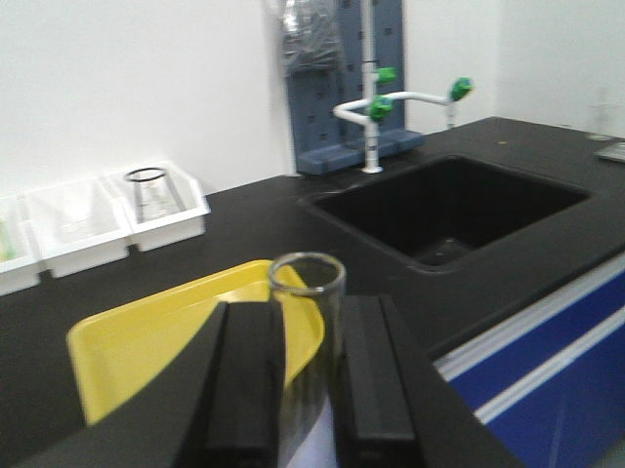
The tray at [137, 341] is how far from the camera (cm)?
It's about 70.2 centimetres away.
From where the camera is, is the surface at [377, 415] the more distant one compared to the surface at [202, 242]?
Nope.
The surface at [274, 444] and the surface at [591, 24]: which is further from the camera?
That's the surface at [591, 24].
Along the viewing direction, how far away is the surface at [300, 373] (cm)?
It's roughly 10.5 centimetres from the lens.
